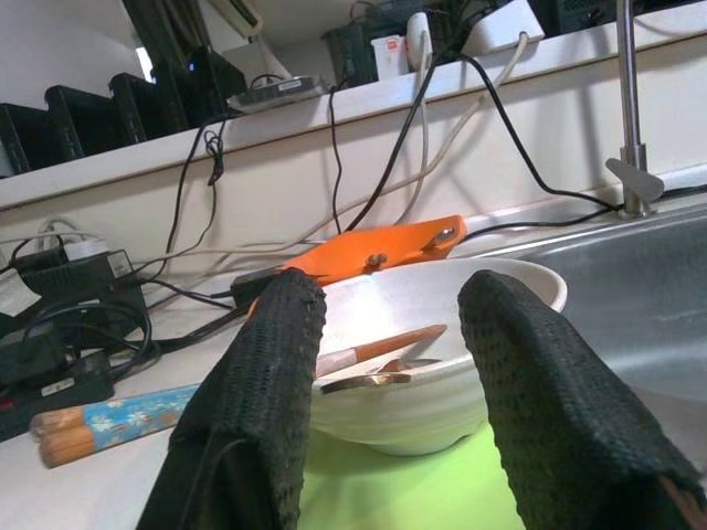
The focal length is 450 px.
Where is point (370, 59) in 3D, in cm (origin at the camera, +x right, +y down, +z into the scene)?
(1.8, -29.2, 61.5)

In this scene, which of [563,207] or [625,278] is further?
[563,207]

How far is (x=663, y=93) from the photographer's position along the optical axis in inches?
22.33

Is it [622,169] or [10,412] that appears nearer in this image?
[10,412]

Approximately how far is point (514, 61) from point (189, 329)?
49.8cm

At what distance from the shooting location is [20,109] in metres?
0.658

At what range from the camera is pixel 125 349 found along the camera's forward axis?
19.83 inches

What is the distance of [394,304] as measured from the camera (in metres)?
0.291

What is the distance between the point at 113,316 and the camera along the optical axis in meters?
0.555

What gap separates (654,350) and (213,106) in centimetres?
66.1

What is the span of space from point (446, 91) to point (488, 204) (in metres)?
0.165

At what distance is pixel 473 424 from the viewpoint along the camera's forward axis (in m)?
0.191

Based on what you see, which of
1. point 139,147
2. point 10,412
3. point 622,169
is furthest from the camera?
point 139,147

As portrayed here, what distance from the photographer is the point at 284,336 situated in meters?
0.075

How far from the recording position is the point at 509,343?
76 mm

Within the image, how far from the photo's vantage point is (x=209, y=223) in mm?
642

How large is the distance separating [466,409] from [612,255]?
0.437 metres

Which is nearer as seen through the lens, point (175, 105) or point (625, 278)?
point (625, 278)

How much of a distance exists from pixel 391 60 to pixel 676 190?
42.3 cm

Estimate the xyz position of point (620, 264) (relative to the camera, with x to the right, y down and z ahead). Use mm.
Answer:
(310, -4, 520)

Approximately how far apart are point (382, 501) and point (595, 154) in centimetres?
57.3

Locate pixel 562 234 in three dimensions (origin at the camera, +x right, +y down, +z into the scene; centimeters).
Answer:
(25.2, -4.1, 54.1)

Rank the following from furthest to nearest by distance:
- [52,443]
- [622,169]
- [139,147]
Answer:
[139,147] > [622,169] > [52,443]
